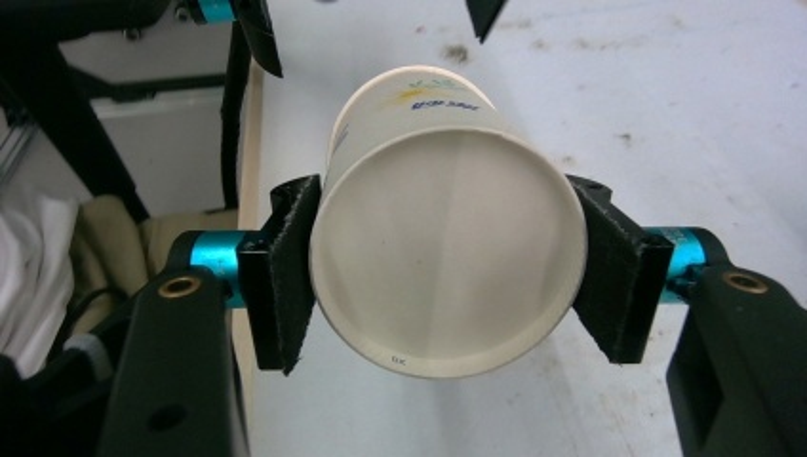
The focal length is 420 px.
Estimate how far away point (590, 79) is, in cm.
33.2
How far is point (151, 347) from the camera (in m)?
0.055
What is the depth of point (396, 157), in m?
0.075
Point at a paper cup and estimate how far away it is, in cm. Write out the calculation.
Pixel: (450, 233)
Edges: (334, 328), (524, 142)
Span in pixels = sqrt((524 - 334)^2 + (328 - 142)^2) = 266 px
Real span ≈ 5.3 cm
Distance = focal length * real span / span in pixels = 420 * 5.3 / 266 = 8.4 cm
